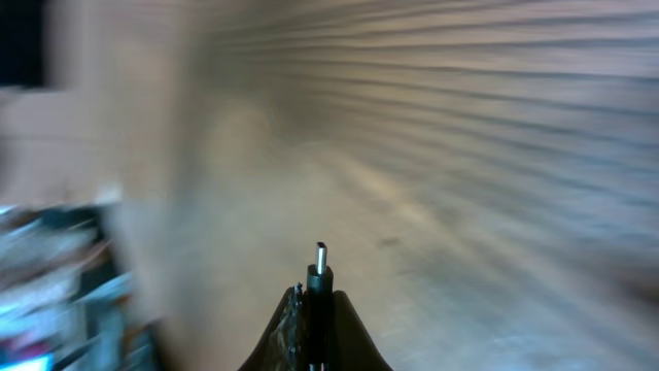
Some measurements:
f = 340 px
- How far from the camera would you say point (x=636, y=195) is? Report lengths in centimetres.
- 8.5 cm
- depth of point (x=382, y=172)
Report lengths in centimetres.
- 14.8 cm
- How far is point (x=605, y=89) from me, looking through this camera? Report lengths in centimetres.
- 8.8 cm
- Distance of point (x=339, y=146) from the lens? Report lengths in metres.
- 0.168 m
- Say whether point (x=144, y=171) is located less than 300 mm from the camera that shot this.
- No
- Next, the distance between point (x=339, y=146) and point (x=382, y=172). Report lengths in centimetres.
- 3.0 cm
